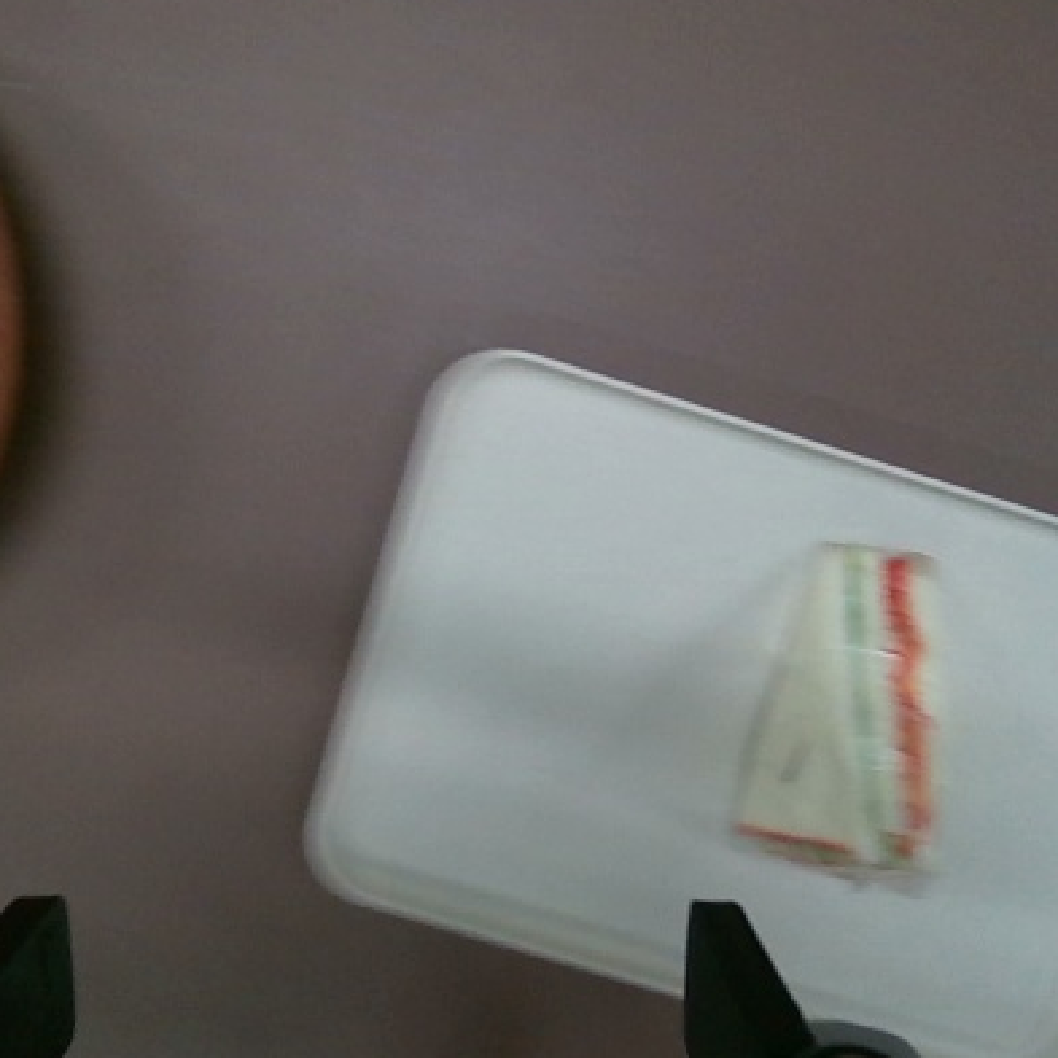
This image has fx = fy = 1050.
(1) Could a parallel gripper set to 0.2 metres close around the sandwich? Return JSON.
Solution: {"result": true}
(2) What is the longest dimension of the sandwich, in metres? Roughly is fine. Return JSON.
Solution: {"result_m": 0.15}
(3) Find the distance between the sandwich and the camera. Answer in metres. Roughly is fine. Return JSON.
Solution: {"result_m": 0.46}
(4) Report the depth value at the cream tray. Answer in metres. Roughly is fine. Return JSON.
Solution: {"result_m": 0.48}
